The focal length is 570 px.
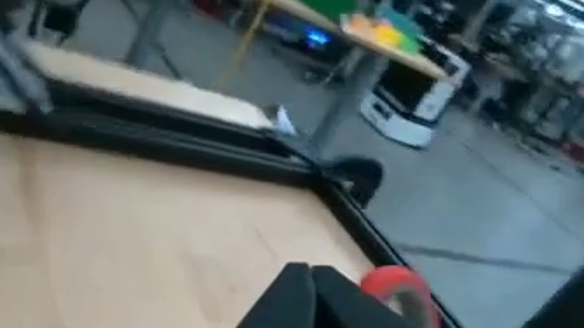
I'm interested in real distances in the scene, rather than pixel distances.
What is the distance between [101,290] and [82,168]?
0.094 meters

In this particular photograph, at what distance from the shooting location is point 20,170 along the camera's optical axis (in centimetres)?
30.0

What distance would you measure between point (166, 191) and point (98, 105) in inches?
3.12

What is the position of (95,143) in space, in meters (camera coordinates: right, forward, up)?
(-0.127, 0.356, 0.013)

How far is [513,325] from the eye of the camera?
2377 mm

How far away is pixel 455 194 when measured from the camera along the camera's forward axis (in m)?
3.250

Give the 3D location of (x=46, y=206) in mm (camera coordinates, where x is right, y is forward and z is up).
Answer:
(-130, 289, -23)

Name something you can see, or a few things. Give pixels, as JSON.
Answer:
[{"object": "red handle", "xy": [405, 293]}]

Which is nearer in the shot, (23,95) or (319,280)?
(319,280)

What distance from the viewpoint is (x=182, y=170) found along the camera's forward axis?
0.389m

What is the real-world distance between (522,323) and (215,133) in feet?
7.753

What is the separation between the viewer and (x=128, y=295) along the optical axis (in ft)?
0.891

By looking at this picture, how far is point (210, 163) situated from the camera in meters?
0.412

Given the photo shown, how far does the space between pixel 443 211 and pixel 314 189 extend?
102.98 inches

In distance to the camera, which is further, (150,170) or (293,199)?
(293,199)

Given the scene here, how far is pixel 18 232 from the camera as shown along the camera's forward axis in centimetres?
26.4

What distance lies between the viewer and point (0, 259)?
0.246 meters

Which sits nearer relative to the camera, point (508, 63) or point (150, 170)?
point (150, 170)
